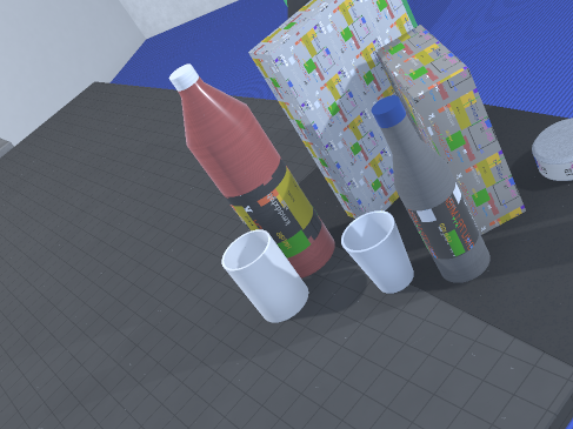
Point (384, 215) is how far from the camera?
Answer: About 794 millimetres.
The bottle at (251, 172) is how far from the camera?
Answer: About 824 millimetres.
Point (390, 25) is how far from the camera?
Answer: About 865 millimetres.
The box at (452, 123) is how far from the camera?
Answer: About 721 millimetres.
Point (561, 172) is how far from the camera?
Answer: About 788 millimetres.
